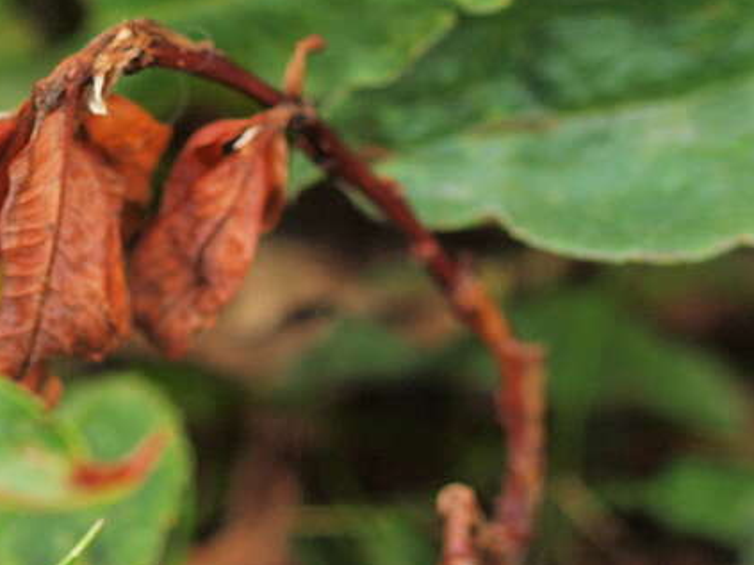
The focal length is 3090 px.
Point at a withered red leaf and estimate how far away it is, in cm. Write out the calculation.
Pixel: (61, 245)
Opposite edges: (34, 380), (82, 88)
Size in pixels = sqrt((82 - 34)**2 + (380 - 88)**2) = 296 px
Real size ~ 1.7 cm
Distance = focal length * real size / size in pixels = 3090 * 1.7 / 296 = 17.7 cm
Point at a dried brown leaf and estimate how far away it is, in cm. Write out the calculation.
Pixel: (207, 229)
Opposite edges: (154, 343), (262, 113)
Size in pixels = sqrt((262 - 154)**2 + (343 - 113)**2) = 254 px
Real size ~ 1.5 cm
Distance = focal length * real size / size in pixels = 3090 * 1.5 / 254 = 18.2 cm
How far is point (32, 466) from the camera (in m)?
0.141
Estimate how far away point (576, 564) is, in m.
0.218
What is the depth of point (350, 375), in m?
0.224
